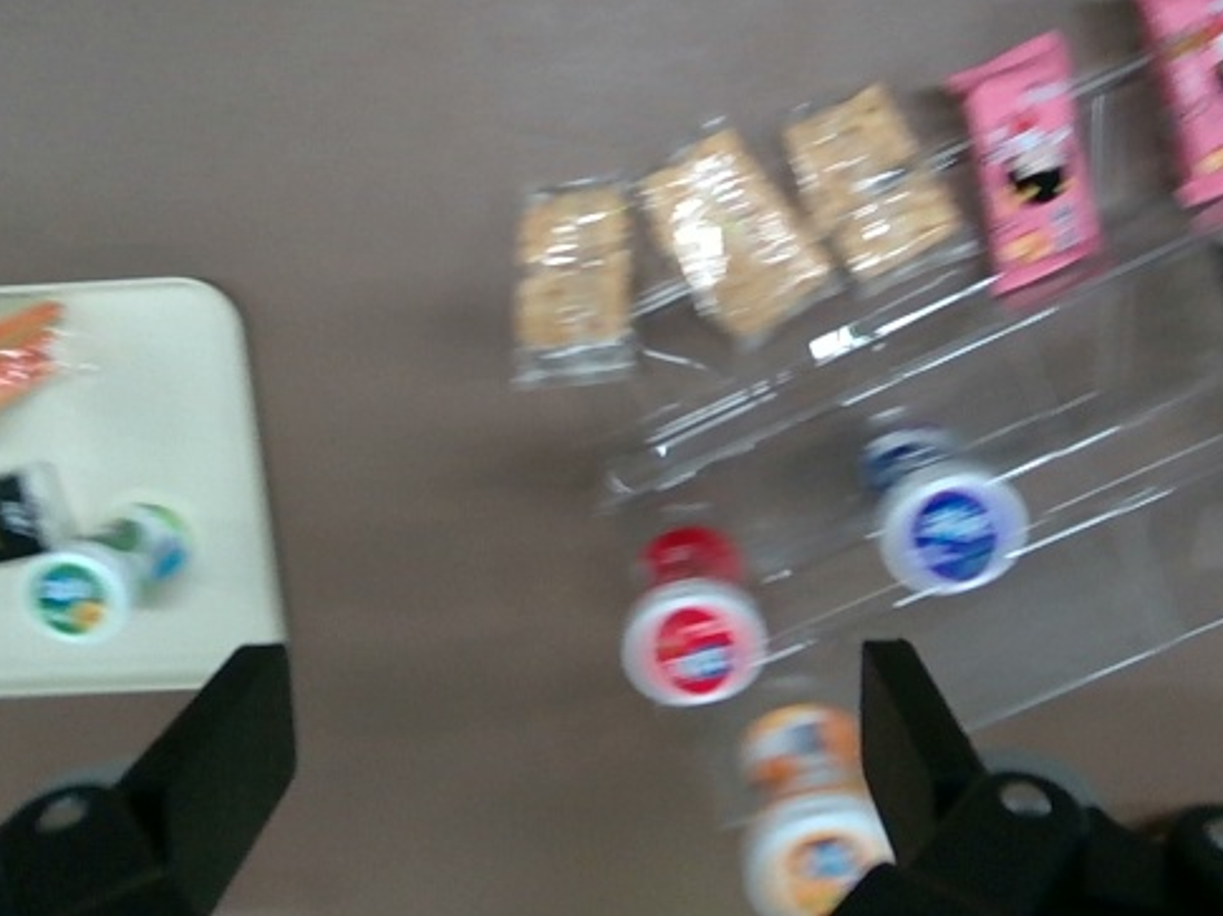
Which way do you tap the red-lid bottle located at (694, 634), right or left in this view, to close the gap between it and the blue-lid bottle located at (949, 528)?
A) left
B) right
B) right
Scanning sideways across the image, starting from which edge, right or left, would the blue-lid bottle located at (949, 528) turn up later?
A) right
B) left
B) left
